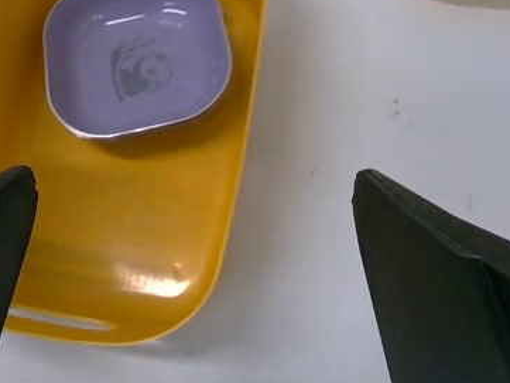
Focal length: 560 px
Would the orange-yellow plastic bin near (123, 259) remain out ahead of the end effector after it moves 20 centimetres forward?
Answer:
Nope.
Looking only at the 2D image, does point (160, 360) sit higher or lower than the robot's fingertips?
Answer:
Lower.
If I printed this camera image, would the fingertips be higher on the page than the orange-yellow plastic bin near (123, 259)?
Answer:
Yep.
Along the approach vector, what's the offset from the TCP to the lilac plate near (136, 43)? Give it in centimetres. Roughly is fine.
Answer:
~27 centimetres.
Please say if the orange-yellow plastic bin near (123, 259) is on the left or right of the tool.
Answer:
Left.
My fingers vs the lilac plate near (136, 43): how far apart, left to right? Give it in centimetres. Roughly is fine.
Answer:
Left: 6 centimetres.
